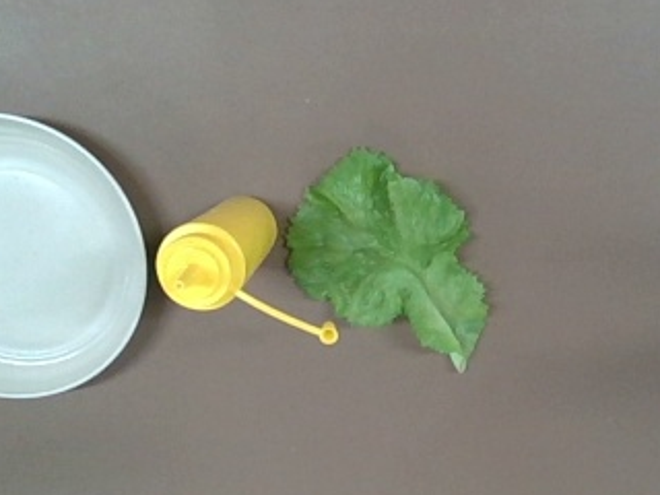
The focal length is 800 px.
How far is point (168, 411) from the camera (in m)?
0.592
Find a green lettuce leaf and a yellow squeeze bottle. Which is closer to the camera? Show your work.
Green lettuce leaf: at (374, 236), depth ≈ 54.5 cm
Yellow squeeze bottle: at (213, 252), depth ≈ 41.0 cm
Compare the depths: 41.0 < 54.5
Closer to the camera: yellow squeeze bottle
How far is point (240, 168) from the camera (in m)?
0.546
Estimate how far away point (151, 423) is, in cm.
59.4
